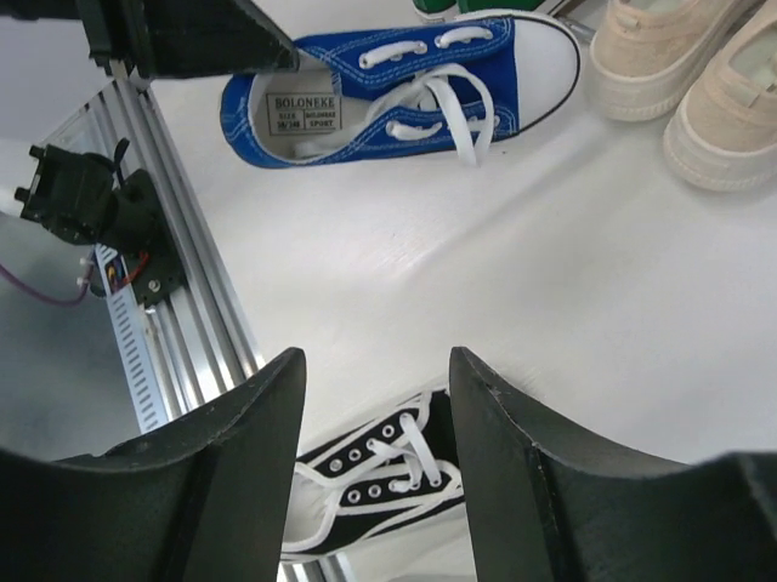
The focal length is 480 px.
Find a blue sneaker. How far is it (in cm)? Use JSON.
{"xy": [465, 84], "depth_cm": 29.1}
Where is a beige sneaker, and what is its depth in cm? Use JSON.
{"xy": [721, 132], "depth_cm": 30.0}
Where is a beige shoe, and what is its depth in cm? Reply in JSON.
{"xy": [653, 45], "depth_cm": 31.7}
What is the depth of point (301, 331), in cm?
47.9
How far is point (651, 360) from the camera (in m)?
0.353
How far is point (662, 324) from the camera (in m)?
0.357
